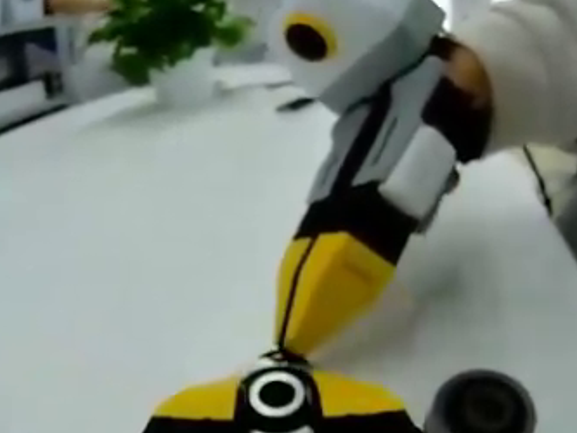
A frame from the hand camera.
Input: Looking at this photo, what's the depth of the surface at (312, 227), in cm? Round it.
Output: 16
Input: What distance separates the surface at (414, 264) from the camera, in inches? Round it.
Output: 9
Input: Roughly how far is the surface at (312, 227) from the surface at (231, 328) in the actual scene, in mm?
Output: 65
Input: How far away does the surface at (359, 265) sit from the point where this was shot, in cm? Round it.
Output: 14
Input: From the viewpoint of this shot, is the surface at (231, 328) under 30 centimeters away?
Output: yes
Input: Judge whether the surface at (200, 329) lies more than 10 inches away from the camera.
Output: no
